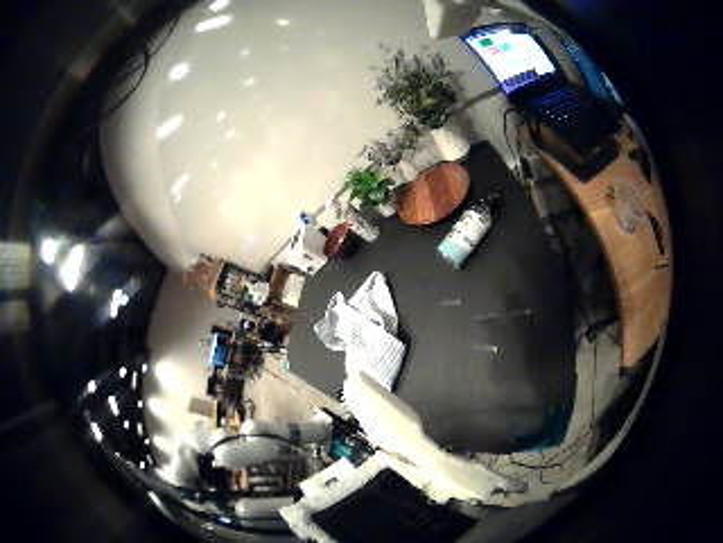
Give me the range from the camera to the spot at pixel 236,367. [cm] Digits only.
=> 363.7
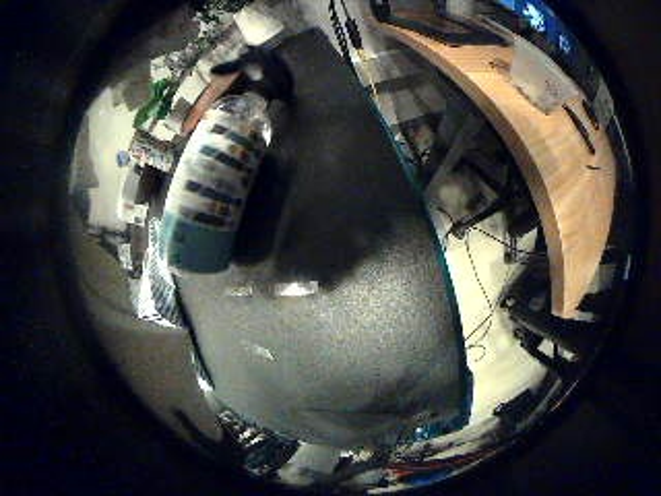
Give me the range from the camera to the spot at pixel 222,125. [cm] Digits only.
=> 8.7
